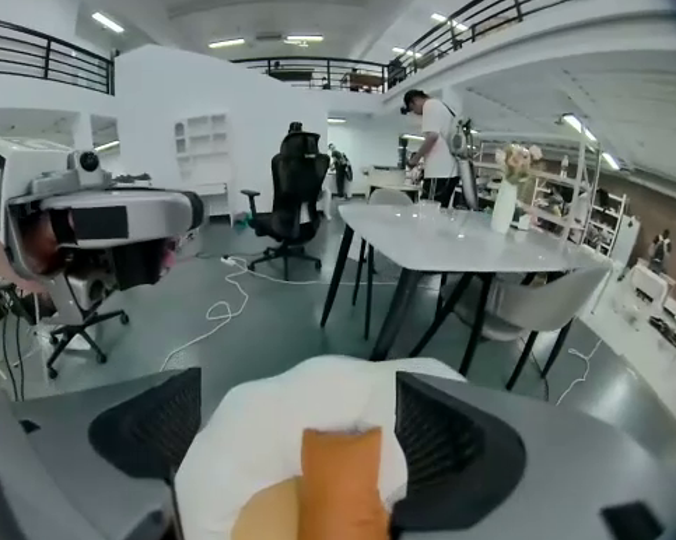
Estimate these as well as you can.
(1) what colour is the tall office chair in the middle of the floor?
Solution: black
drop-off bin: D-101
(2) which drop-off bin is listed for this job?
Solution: D-101
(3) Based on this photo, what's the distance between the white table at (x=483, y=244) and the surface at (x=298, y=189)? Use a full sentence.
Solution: From the white table at (x=483, y=244) to the surface at (x=298, y=189) it is 1.23 m.
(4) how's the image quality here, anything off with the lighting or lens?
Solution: The room is brightly lit, but the wide lens bends straight lines and the picture is a bit soft.
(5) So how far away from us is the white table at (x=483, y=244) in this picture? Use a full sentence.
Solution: In this image, the depth of the white table at (x=483, y=244) is roughly 0.56 m.
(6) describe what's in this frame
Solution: A wide-angle gripper view of a workshop-style room with a pale table, chairs, a vase of flowers, a person standing behind the table, and an orange object and a tan one on a white surface between the jaws.
